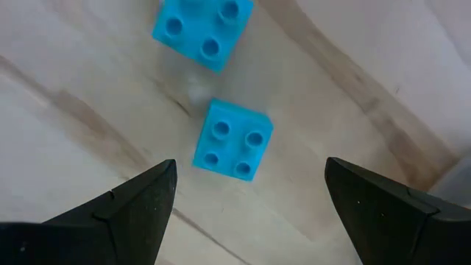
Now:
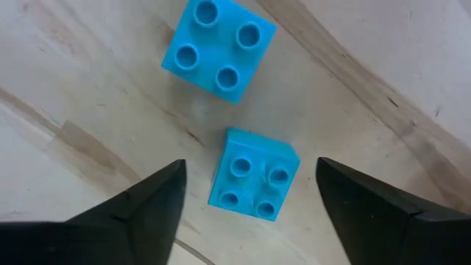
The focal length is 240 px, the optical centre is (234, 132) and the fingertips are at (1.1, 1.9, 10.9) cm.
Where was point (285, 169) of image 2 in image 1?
[261, 133]
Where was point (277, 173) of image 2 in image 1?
[253, 136]
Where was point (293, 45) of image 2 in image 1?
[270, 21]
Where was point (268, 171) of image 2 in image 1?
[246, 134]
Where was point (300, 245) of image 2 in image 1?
[275, 206]
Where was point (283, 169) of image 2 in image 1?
[259, 133]
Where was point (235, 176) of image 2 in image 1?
[216, 137]
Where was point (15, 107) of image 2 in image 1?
[12, 74]
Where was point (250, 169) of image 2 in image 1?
[229, 132]
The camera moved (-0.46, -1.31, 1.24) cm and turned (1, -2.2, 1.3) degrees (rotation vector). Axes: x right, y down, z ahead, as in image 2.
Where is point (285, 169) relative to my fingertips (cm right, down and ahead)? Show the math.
Match in image 1: (261, 133)
Lens distortion: small
Corrected for the turn = (261, 133) rotated by (-1, 2.2, -1.3) degrees = (270, 136)
Disparity in y = 136 − 169 = -33 px
Pixels from centre = 136 − 132 = 4 px
Depth = (focal length × move down − pixels from centre × move ahead) ÷ disparity = (240 × (-1.31) − 4 × 1.24) ÷ (-33) = (-314.4 − 4.96) ÷ (-33) = -319.36 ÷ (-33) = 9.7 cm
Right of the camera = (x − centre x) × depth ÷ focal length = (285 − 234) × 9.7 ÷ 240 = 2.1 cm
Down from the camera = (y − centre y) × depth ÷ focal length = (169 − 132) × 9.7 ÷ 240 = 1.5 cm
Offset = (right, down, depth) − fingertips = (2.1, 1.5, 9.7) − (1.1, 1.9, 10.9) = (1.0, -0.4, -1.2) cm
Between the fingers? yes
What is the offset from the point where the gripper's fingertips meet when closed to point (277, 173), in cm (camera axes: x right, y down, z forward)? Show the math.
Match in image 1: (253, 136)
Lens distortion: small
Corrected for the turn = (253, 136) rotated by (-1, 2.2, -1.3) degrees = (262, 140)
Disparity in y = 140 − 173 = -33 px
Pixels from centre = 140 − 132 = 8 px
Depth = (focal length × move down − pixels from centre × move ahead) ÷ disparity = (240 × (-1.31) − 8 × 1.24) ÷ (-33) = (-314.4 − 9.92) ÷ (-33) = -324.32 ÷ (-33) = 9.8 cm
Right of the camera = (x − centre x) × depth ÷ focal length = (277 − 234) × 9.8 ÷ 240 = 1.8 cm
Down from the camera = (y − centre y) × depth ÷ focal length = (173 − 132) × 9.8 ÷ 240 = 1.7 cm
Offset = (right, down, depth) − fingertips = (1.8, 1.7, 9.8) − (1.1, 1.9, 10.9) = (0.7, -0.2, -1.1) cm
Between the fingers? yes
